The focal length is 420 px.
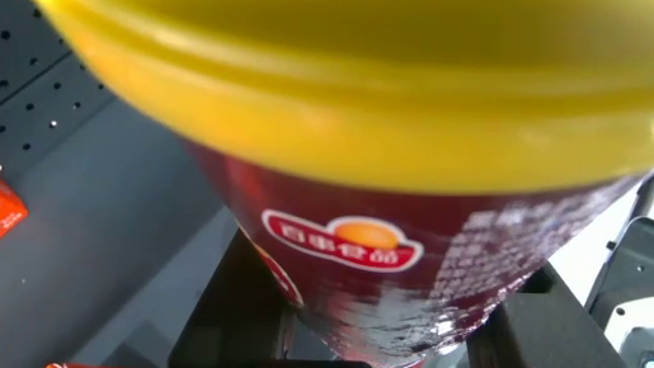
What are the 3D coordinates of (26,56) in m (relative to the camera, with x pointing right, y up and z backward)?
(-0.213, 0.090, -0.296)

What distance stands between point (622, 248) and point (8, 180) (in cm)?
54.0

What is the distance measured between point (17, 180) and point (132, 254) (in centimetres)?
12.2

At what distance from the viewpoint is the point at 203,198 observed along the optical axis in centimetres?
31.5

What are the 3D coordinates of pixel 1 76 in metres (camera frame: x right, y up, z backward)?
(-0.226, 0.075, -0.292)

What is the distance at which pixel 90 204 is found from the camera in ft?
1.047

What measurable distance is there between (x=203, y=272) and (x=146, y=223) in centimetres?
6.2

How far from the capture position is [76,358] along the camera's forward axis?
0.267 meters

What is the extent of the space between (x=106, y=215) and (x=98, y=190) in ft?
0.074

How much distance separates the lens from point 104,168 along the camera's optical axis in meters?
0.331

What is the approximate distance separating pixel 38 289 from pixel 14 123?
4.92 inches

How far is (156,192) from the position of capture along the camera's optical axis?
0.319 meters

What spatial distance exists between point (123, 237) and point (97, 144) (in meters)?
0.089

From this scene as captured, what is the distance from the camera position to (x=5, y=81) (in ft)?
0.977

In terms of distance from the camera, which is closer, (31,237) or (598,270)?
(31,237)

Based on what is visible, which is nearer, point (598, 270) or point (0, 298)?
point (0, 298)

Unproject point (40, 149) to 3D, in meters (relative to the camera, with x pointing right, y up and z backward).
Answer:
(-0.229, 0.028, -0.335)

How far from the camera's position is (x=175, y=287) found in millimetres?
284

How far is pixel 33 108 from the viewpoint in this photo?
1.040 ft

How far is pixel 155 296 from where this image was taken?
283mm

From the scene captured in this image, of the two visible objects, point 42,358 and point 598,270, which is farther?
point 598,270
